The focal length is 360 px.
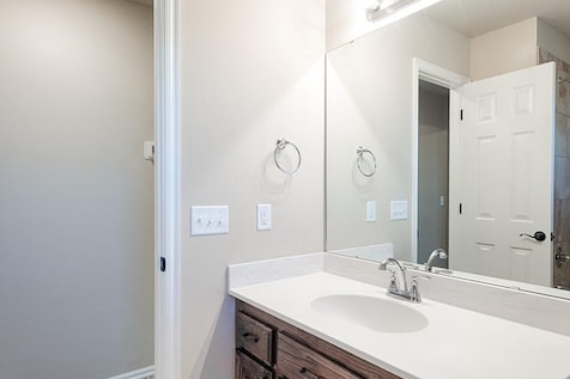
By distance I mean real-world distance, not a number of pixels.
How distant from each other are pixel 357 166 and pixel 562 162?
3.06 feet

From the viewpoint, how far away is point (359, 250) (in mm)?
1826

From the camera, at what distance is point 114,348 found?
240 cm

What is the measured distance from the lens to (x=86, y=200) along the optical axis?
2.32 metres

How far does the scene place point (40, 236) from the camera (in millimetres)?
2169

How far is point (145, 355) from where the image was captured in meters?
2.52

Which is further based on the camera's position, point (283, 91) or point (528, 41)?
point (283, 91)

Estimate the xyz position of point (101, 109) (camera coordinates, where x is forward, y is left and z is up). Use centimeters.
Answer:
(238, 115, 50)

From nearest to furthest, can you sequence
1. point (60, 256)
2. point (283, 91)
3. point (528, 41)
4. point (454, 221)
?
1. point (528, 41)
2. point (454, 221)
3. point (283, 91)
4. point (60, 256)

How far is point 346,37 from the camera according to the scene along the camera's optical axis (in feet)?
6.22

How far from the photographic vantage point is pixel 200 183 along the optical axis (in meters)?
1.58

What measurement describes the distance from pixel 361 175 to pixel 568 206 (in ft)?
3.10

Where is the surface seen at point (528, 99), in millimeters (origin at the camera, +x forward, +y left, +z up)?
(1207, -836, 307)

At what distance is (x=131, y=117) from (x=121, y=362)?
1630 mm

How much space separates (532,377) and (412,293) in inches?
24.4

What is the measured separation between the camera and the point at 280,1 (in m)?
1.84

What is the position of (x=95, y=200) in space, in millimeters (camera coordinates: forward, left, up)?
(2348, 1184, -72)

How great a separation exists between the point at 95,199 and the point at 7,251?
1.69 feet

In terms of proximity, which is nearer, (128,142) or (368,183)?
(368,183)

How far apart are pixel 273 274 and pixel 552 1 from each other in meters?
1.51

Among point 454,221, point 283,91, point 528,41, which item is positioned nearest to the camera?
point 528,41

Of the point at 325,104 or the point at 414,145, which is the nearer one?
the point at 414,145

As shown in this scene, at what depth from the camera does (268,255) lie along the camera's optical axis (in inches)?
69.3
